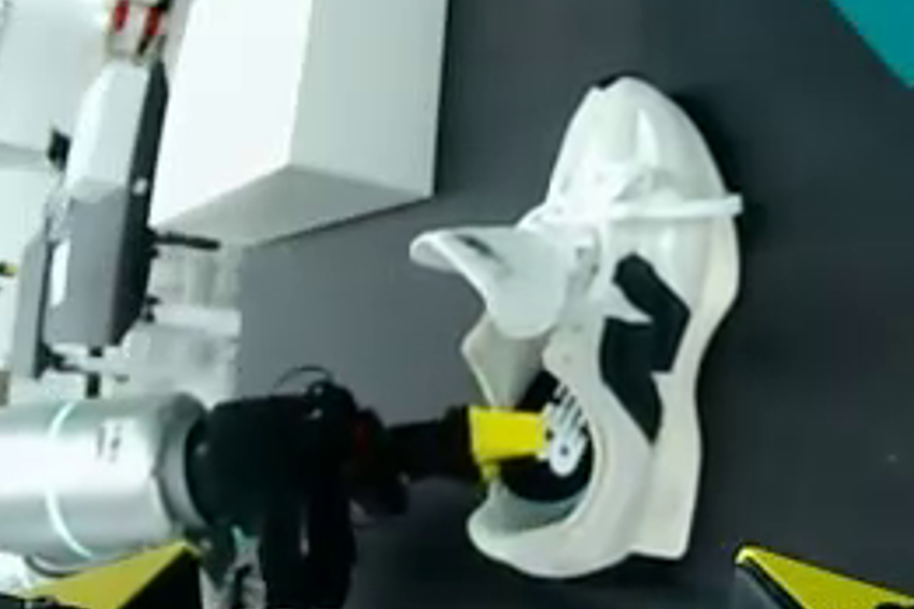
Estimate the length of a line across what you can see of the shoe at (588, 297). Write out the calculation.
True size: about 23.4 cm
Opposite edges: (559, 156), (642, 550)
Size in pixels = sqrt((642 - 559)^2 + (550 - 156)^2) = 403 px
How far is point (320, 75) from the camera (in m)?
0.56
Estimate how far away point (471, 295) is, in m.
0.58
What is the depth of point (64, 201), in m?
2.28
